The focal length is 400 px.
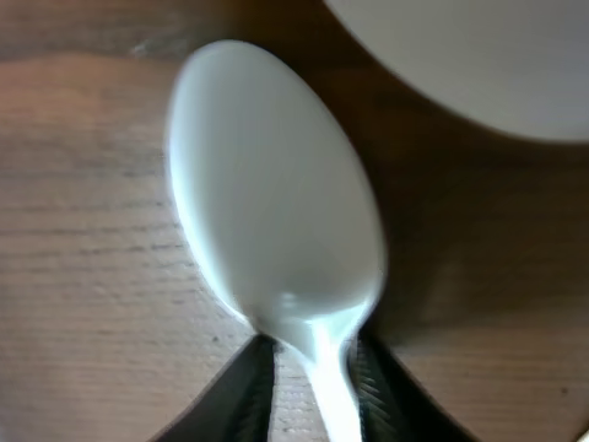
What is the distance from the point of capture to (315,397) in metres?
0.106

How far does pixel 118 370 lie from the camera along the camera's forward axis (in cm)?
11.1

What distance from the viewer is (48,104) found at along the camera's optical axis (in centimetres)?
7.0

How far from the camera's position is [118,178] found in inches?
3.02

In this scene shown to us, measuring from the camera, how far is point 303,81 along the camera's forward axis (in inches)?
2.44

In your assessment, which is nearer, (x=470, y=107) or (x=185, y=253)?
(x=470, y=107)

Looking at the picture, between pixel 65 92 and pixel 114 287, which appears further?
pixel 114 287

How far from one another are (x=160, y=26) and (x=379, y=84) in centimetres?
3.5

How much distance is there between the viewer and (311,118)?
0.203 ft

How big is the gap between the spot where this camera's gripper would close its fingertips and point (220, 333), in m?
0.023

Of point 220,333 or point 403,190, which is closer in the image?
point 403,190

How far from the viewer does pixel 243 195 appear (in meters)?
0.070

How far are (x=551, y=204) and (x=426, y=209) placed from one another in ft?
0.073

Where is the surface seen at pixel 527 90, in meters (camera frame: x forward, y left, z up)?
(0.060, -0.036, 0.020)

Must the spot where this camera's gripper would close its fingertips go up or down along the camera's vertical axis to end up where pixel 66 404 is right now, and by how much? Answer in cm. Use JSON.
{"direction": "down", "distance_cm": 2.2}

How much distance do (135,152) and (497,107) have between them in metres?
0.063

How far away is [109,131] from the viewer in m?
0.072

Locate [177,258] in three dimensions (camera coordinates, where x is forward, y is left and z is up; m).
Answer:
(0.086, 0.025, -0.008)

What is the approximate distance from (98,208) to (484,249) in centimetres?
7.7

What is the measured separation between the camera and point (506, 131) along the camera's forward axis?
64mm

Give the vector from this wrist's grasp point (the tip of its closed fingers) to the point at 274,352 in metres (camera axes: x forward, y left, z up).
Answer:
(0.003, 0.008, 0.002)

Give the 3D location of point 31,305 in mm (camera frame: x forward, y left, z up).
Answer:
(99, 64, -21)

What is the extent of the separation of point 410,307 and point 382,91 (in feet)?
0.157

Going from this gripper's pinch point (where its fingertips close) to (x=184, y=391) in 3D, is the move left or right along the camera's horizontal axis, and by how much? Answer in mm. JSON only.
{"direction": "left", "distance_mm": 34}
